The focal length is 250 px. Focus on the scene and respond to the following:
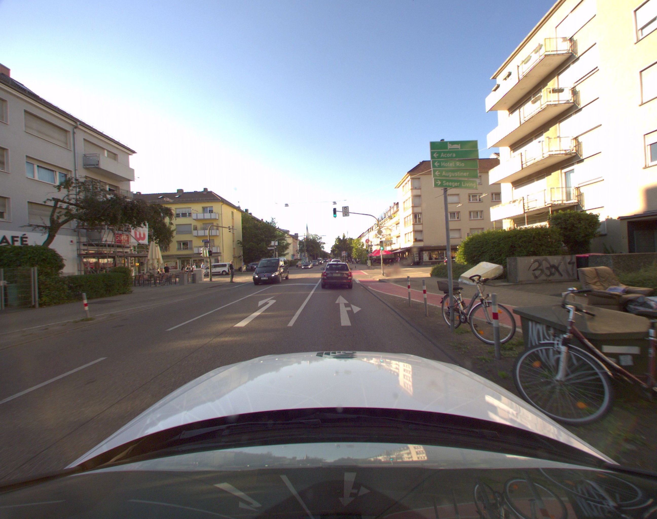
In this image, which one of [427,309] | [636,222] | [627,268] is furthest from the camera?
[636,222]

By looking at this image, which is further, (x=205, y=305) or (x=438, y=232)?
(x=438, y=232)

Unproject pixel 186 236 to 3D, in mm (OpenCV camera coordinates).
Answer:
(-24618, -3543, 41253)

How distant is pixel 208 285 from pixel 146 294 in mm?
5188

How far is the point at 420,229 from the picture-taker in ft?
127

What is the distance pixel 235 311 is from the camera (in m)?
7.74

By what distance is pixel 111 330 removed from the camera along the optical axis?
6.21 m

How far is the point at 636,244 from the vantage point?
34.7ft

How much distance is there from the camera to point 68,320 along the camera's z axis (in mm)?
7490

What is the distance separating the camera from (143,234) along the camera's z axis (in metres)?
21.1

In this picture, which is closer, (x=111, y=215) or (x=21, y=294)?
(x=21, y=294)

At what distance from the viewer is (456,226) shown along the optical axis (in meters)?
38.8

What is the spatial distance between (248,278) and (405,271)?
16.0 metres

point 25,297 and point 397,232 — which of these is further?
point 397,232

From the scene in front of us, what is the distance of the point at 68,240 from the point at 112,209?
8.61m

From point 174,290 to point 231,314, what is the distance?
1064cm

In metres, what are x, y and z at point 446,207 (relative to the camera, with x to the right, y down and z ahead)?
(17.96, -7.82, 38.88)

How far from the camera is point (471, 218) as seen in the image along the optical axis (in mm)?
39071

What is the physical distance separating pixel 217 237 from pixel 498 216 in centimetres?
3917

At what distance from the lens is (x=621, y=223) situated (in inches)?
423

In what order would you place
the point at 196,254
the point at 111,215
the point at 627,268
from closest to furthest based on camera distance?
the point at 627,268
the point at 111,215
the point at 196,254

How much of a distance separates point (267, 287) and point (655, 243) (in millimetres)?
18349

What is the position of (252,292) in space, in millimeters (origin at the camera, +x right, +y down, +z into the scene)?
(-4140, 1741, 12562)
